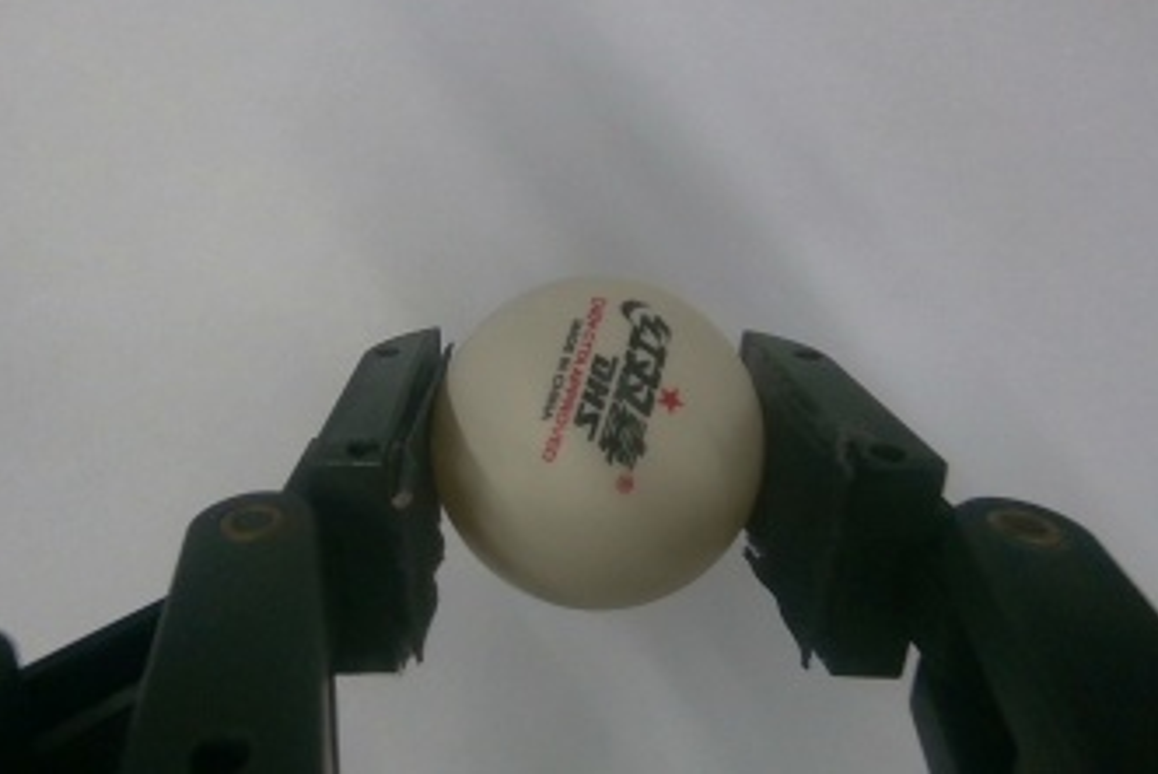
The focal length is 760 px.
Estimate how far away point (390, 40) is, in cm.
21.4
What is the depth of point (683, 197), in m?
0.21
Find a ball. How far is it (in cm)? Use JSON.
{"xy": [599, 408], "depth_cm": 8.2}
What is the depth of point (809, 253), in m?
0.22
